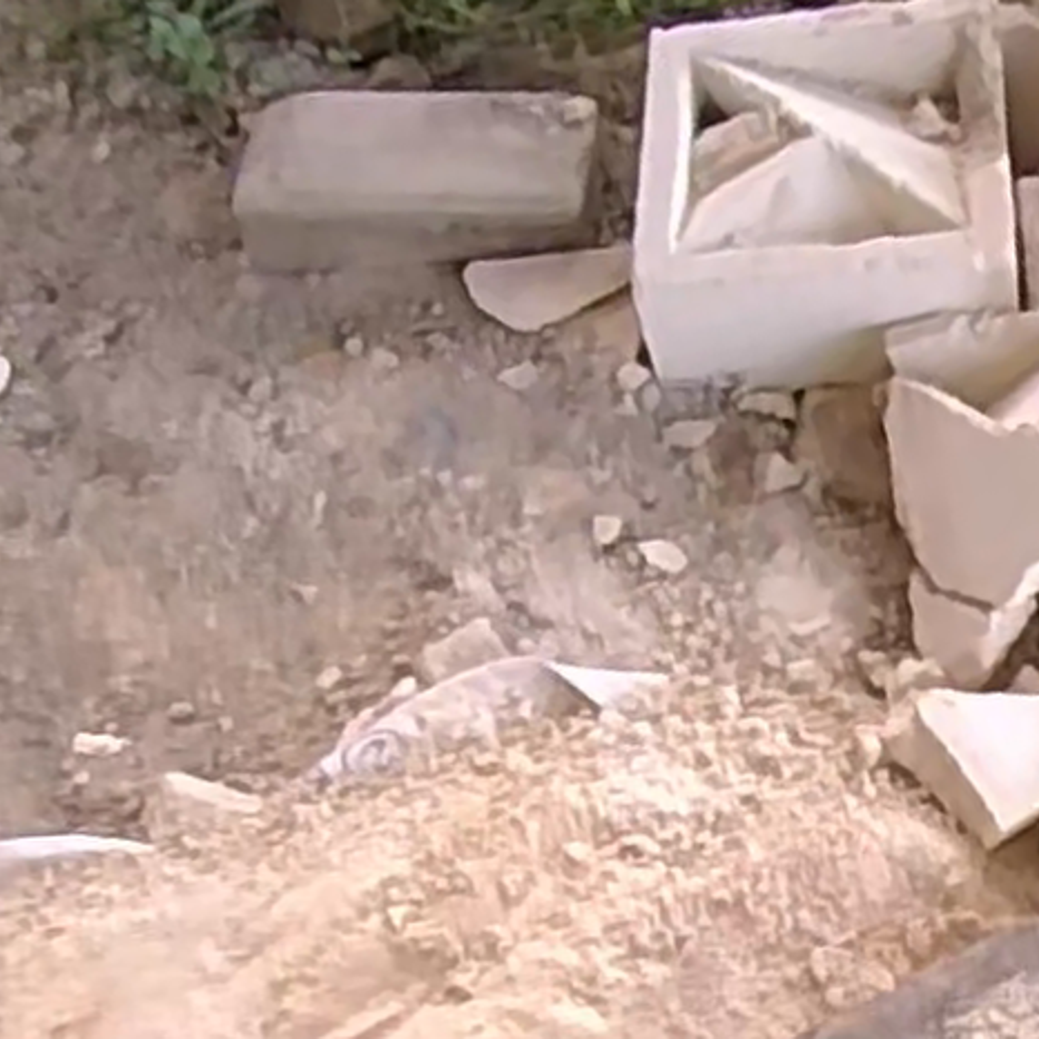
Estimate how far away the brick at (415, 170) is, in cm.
99.4
